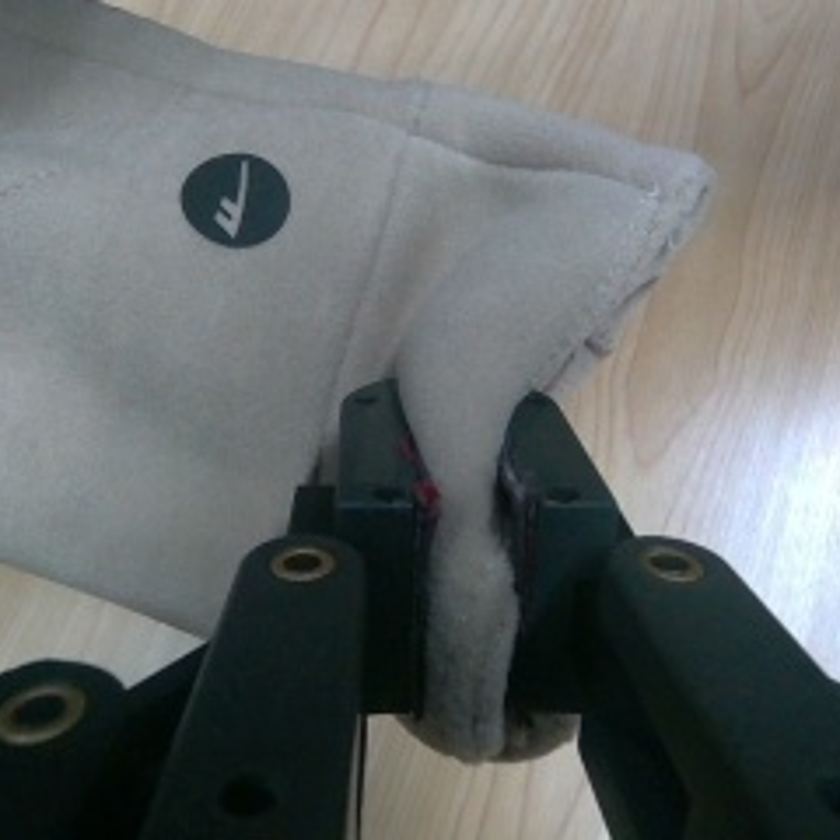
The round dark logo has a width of 0.8in.
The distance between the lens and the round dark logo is 6.2in.
